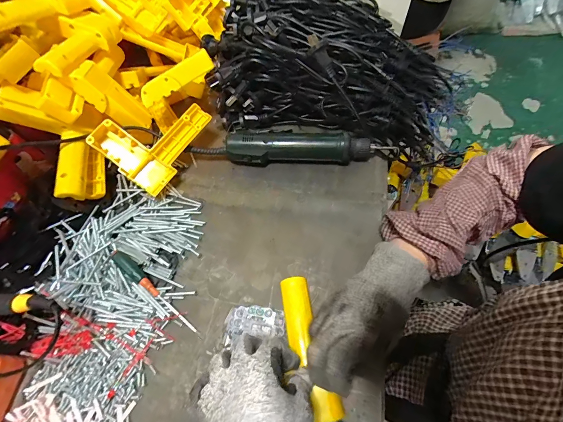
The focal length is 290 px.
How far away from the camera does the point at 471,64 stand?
1.550 meters

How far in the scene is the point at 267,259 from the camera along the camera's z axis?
0.383m

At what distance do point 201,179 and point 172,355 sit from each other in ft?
0.801

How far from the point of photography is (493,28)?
159.7cm

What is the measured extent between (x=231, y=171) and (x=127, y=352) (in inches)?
10.68

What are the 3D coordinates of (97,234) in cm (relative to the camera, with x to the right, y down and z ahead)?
(-24.1, 3.0, 38.5)

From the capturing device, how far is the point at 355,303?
11.00 inches

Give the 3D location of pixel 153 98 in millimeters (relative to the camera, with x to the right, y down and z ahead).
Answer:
(-182, -161, 419)

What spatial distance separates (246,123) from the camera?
465 millimetres

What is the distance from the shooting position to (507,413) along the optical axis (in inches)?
9.13

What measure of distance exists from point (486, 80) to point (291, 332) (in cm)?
182.6

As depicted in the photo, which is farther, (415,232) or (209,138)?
(209,138)

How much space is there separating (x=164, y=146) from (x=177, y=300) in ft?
0.714

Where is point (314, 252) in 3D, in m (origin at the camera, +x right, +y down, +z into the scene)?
(0.042, 0.054, 0.381)

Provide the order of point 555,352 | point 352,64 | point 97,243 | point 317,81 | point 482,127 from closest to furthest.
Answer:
point 555,352
point 97,243
point 317,81
point 352,64
point 482,127

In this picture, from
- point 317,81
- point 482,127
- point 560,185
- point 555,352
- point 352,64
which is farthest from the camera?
point 482,127

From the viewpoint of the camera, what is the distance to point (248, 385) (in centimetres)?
22.5

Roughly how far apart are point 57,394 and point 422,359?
451 mm

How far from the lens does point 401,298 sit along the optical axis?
0.290 m

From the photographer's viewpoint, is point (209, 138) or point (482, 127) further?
point (482, 127)

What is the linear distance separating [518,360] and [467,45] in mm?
1855

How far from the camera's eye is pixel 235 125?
47.7cm

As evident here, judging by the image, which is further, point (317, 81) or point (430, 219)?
point (317, 81)
